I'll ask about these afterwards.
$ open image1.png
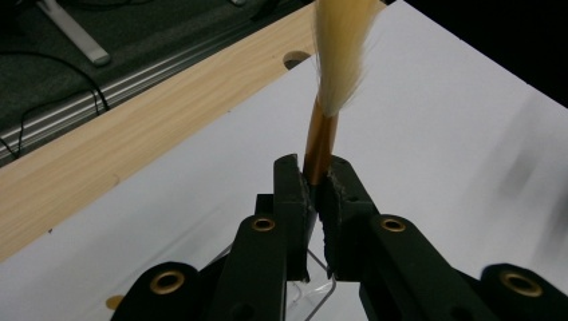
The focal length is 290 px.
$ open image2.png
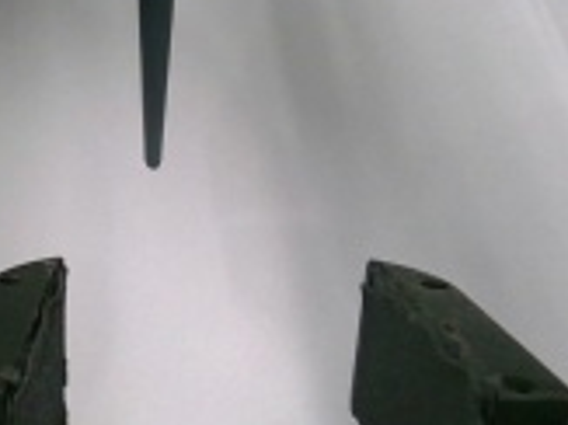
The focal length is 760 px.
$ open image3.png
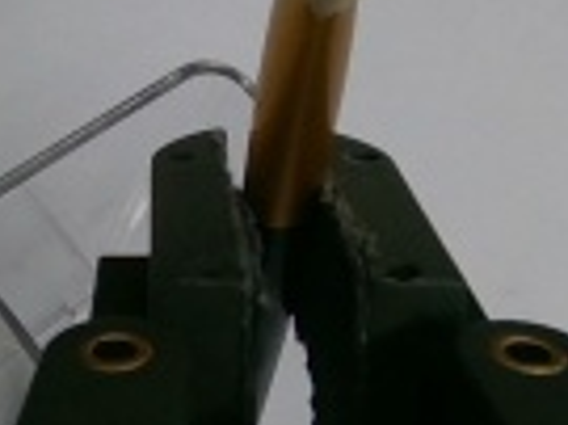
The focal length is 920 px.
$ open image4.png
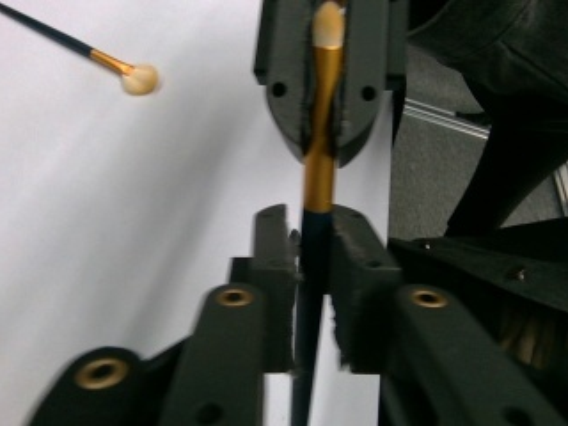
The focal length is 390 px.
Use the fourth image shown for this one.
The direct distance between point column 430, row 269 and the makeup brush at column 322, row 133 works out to 319mm.
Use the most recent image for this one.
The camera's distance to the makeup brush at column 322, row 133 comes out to 90mm.
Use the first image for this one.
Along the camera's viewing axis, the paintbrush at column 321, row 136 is 89mm out.
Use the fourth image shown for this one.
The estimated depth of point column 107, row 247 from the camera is 207mm.
